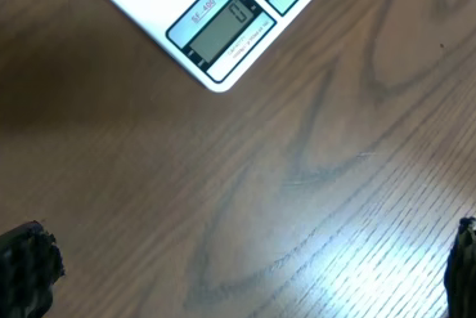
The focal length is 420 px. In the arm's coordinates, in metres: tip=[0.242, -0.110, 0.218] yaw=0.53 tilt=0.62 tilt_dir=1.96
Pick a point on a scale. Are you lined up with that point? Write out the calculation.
Scale: at (227, 16)
Where the gripper would land if lowered straight down: (225, 198)
Gap right in the picture ~ -0.002 m
Gap up in the picture ~ 0.135 m
Picture right, in the arm's axes = (cos(yaw), sin(yaw)) = (cos(0.53), sin(0.53)) = (0.863, 0.506)
Picture up, in the arm's axes = (-sin(yaw), cos(yaw)) = (-0.506, 0.863)
Move = gap right * picture right + gap up * picture up = -0.002 * (0.863, 0.506) + 0.135 * (-0.506, 0.863) = (-0.070, 0.115) m
Target = tip + move = (0.242, -0.110) + (-0.070, 0.115) = (0.172, 0.005) m
Length of the move = sqrt((-0.070)**2 + 0.115**2) = 0.135 m
Lined up (within 0.02 m)? 0.135 >= 0.02, so no
